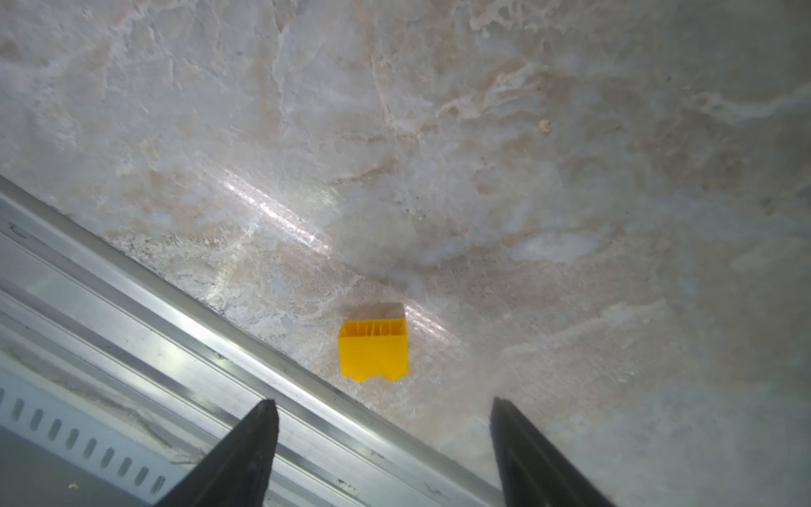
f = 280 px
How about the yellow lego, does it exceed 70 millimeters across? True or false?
false
